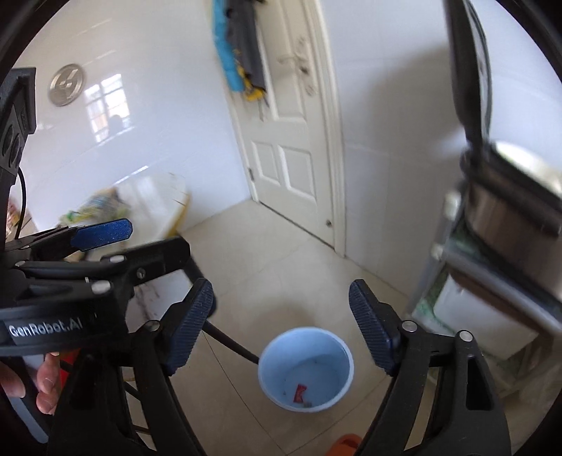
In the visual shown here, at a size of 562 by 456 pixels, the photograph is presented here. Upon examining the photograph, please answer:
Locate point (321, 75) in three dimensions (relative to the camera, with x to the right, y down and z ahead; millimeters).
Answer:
(151, -547, 639)

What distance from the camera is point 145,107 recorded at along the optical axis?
3.528ft

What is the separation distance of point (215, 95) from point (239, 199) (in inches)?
34.32

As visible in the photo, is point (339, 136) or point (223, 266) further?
point (223, 266)

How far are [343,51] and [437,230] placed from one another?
24.59 inches

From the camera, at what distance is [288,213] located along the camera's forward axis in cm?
145.4

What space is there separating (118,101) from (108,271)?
1543mm

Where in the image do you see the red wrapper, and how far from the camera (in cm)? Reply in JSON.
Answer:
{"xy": [299, 392], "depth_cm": 58.1}

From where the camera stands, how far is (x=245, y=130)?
137.2cm

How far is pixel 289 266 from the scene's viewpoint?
1.149m

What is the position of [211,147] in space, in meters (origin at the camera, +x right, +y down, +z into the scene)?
(-0.503, -0.584, 1.482)

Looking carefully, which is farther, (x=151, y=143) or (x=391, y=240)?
(x=151, y=143)

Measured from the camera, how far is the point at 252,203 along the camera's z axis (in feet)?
5.812

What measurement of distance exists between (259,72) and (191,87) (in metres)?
0.669

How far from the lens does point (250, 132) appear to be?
134.1cm

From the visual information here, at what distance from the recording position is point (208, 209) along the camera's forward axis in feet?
5.471

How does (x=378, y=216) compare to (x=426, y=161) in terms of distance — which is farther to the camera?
(x=378, y=216)

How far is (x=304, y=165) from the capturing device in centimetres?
105.4
